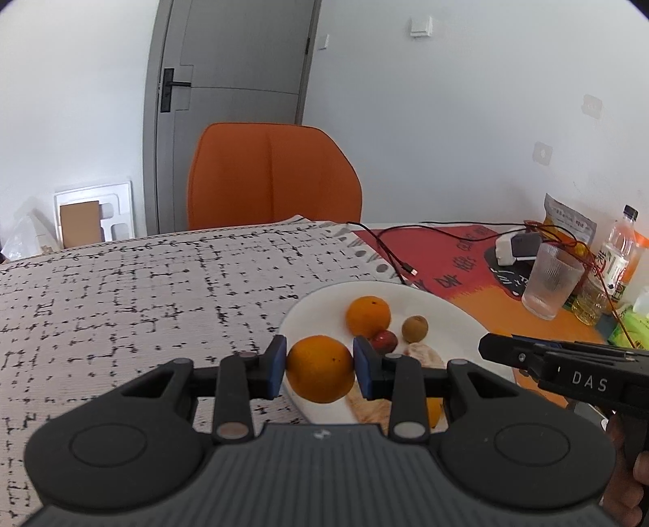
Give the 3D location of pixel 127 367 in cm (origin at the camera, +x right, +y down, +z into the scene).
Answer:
(-16.3, 8.1, 20.4)

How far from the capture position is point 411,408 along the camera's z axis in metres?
0.068

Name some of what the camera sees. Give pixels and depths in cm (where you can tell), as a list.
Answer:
- cable (390, 251)
- brown kiwi (415, 328): 27.7 cm
- white plate (450, 320): 28.7 cm
- red fruit (383, 341): 25.4 cm
- orange chair (272, 178): 74.6 cm
- patterned cloth (122, 292): 28.1 cm

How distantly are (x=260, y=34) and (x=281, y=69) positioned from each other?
0.803 ft

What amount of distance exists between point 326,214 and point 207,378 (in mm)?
742

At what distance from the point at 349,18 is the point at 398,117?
0.664m

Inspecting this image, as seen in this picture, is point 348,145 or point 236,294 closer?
point 236,294

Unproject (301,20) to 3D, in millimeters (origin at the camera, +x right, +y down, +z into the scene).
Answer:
(-113, -1407, 1259)

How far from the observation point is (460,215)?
85.5 cm

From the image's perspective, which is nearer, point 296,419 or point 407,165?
point 296,419

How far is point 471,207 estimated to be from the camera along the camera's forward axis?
0.812 metres

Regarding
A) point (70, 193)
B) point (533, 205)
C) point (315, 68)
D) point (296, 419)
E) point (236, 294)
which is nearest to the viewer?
point (296, 419)

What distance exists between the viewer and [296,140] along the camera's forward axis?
75.7cm

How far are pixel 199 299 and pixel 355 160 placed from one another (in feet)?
3.681

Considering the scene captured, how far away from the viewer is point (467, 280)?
449 mm

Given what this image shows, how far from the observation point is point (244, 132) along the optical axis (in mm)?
673

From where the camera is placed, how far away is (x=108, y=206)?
1.259 metres

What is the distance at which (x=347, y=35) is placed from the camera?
111.7 cm
